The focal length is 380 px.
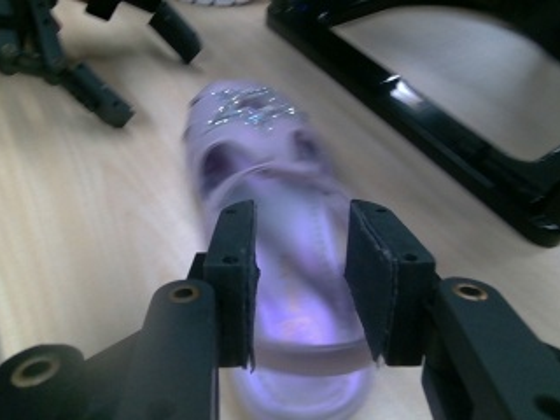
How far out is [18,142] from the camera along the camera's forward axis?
23.0cm

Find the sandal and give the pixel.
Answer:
(284, 217)

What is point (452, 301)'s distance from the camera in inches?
2.62

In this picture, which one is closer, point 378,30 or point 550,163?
point 550,163

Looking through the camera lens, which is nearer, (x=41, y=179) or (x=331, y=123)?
(x=41, y=179)

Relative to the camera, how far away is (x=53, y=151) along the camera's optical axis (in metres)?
0.23

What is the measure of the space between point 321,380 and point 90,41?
1.022 ft

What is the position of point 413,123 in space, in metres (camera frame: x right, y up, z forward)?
(0.080, 0.052, 0.229)

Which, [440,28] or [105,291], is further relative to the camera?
[440,28]

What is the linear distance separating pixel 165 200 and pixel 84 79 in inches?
3.30

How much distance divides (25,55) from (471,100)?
0.28 m

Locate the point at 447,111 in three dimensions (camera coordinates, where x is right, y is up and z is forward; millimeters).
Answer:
(111, 66, 256)

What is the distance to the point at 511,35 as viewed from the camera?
313 millimetres

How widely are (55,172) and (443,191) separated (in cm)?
22.2

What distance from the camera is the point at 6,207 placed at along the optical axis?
0.20 meters

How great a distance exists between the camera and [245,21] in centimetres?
32.4

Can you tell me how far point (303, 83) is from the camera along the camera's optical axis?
273 mm

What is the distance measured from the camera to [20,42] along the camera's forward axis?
202mm
